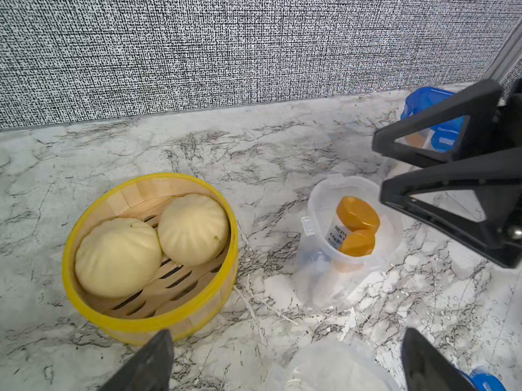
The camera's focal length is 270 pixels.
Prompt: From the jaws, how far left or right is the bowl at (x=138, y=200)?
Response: The left/right displacement of the bowl at (x=138, y=200) relative to the tool tip is 0.162 meters to the left.

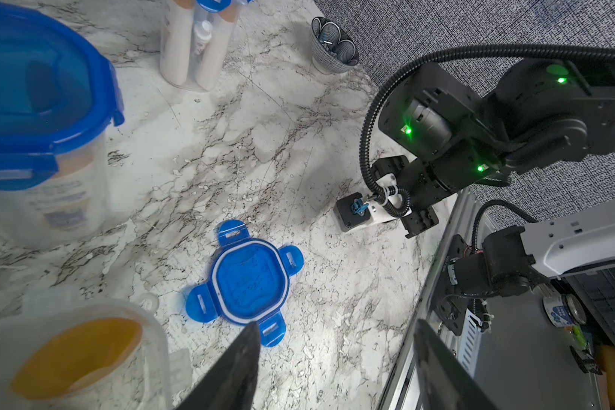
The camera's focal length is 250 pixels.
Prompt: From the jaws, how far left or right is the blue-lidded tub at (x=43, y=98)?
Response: The left/right displacement of the blue-lidded tub at (x=43, y=98) relative to the tool tip is 0.135 meters to the left.

